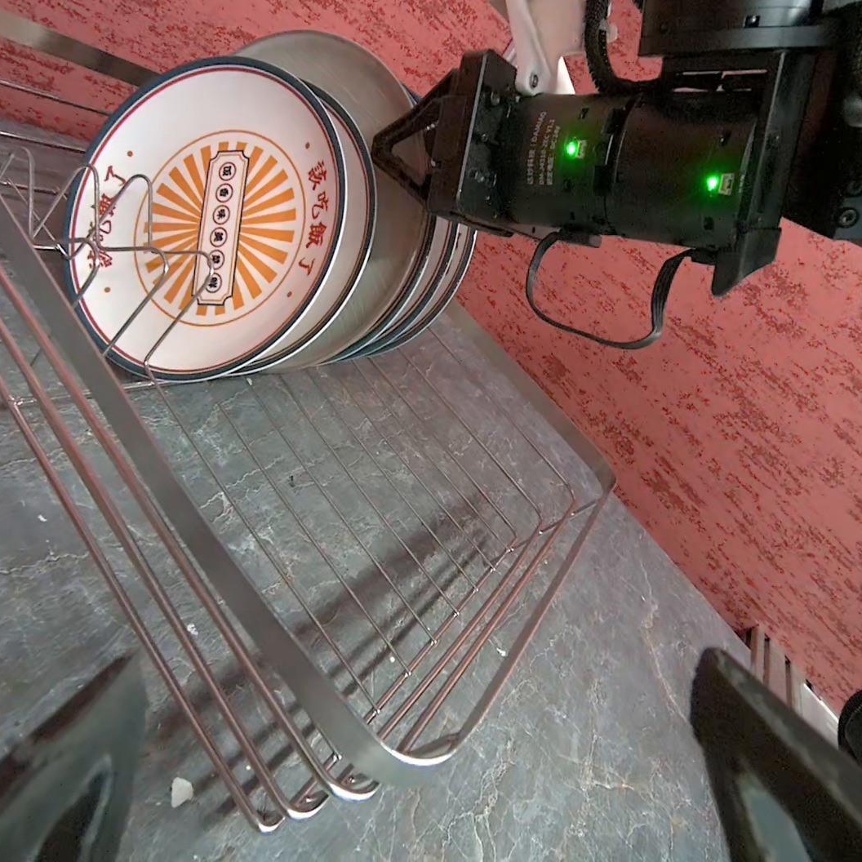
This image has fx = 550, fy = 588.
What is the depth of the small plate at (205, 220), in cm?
29.7
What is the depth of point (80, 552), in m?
0.243
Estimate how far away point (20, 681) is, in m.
0.198
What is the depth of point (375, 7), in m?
0.617
